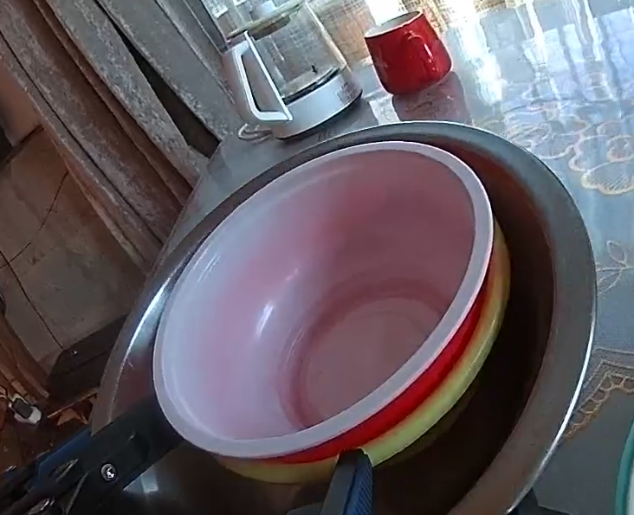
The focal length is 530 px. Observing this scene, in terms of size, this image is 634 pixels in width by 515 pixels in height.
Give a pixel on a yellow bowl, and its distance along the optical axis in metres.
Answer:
(485, 342), 0.125 metres

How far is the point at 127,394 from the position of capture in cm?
19.7

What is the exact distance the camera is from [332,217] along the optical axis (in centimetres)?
20.4

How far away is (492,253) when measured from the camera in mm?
132

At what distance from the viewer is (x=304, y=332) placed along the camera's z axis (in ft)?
0.677

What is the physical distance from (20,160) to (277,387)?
1.455 meters

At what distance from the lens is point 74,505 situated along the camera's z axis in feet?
0.400

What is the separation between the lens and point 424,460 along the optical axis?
12.8cm

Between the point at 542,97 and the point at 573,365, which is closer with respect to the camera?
the point at 573,365

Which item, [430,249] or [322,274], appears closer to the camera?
[430,249]

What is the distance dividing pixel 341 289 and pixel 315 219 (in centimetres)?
2.9

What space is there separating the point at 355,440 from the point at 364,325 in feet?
0.267

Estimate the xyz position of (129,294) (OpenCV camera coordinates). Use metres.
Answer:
(-0.576, 0.099, 1.556)

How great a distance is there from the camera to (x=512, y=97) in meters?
0.483

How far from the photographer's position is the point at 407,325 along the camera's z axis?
0.606 feet

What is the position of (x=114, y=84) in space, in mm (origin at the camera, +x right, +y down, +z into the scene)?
(-423, -355, 996)

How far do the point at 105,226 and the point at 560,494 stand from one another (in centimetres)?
145.5
